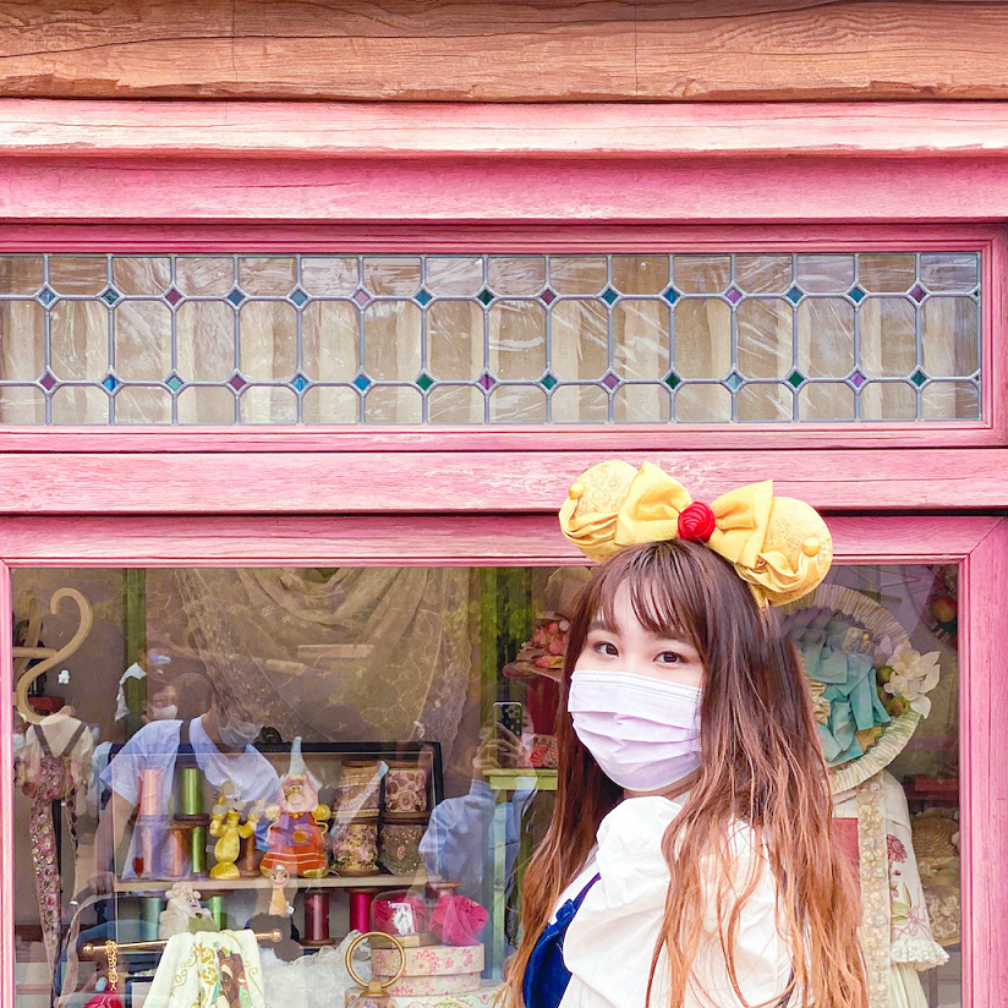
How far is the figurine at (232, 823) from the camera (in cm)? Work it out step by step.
Endpoints: (231, 781), (216, 879)
Physical size ≈ 20.1 cm
Size in the image = sqrt((231 - 216)^2 + (879 - 781)^2) = 99 px
Focal length ≈ 1740 px
Depth = focal length * physical size / size in the image = 1740 * 20.1 / 99 = 353.3 cm
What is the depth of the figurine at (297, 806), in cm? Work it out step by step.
Endpoints: (298, 737), (287, 872)
Physical size ≈ 27.5 cm
Size in the image = sqrt((298 - 287)^2 + (872 - 737)^2) = 135 px
Depth = focal length * physical size / size in the image = 1740 * 27.5 / 135 = 354.4 cm
